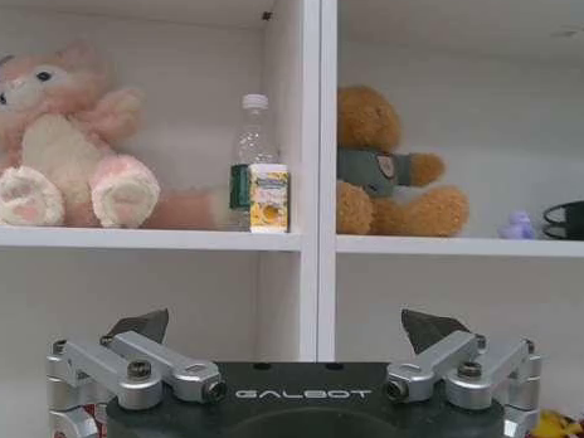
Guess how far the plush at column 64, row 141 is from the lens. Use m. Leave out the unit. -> 0.580
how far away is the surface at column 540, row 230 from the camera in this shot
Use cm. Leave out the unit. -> 87.3
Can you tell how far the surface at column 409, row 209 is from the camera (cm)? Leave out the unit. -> 62.0
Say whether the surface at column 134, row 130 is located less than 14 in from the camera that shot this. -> no
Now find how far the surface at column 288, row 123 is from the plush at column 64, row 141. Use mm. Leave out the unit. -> 272
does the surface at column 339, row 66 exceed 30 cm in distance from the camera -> yes
